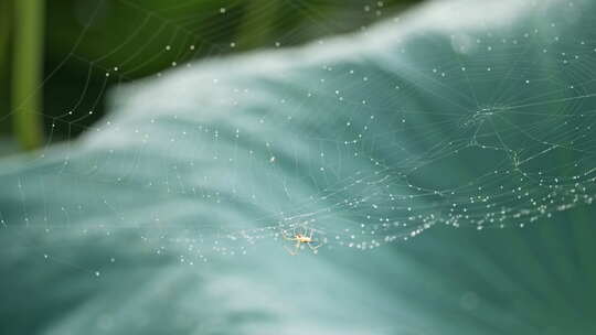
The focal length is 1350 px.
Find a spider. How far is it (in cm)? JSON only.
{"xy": [300, 240], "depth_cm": 44.6}
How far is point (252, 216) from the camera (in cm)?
45.0
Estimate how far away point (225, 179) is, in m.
0.458
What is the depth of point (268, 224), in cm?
44.7
